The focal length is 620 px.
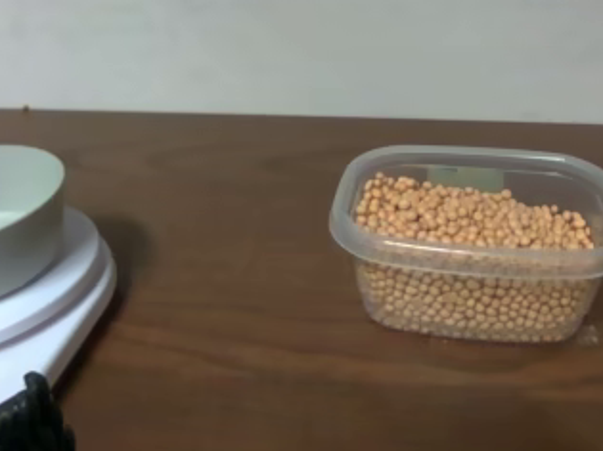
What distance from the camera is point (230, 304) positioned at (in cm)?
39.2

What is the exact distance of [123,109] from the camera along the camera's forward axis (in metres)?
0.667

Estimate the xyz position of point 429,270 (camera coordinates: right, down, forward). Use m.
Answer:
(0.064, 0.022, 0.306)

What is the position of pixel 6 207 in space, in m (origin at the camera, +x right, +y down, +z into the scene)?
(-0.184, -0.012, 0.406)

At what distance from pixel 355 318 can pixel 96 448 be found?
15.3 cm

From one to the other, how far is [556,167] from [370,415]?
189mm

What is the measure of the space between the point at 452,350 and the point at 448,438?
2.31 inches

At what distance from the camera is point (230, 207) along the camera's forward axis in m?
0.491

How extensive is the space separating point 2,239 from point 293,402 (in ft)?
0.551

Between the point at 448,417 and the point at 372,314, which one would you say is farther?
the point at 372,314

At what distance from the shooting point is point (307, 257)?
43.0 centimetres

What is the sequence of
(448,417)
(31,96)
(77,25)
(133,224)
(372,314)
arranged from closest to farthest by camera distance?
(448,417), (372,314), (133,224), (77,25), (31,96)

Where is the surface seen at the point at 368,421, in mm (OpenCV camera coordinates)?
(34, 97, 309)

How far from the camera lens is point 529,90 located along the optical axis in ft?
1.885

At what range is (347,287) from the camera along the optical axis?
0.398 meters

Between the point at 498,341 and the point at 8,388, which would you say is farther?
the point at 498,341

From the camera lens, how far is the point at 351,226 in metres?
0.326

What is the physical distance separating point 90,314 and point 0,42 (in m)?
0.416

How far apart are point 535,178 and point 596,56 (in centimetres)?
24.7

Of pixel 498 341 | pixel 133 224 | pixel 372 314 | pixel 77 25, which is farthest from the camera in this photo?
pixel 77 25

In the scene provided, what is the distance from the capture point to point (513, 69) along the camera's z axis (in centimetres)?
56.7

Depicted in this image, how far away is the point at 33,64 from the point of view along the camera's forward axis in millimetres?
657

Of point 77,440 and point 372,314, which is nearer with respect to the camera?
point 77,440
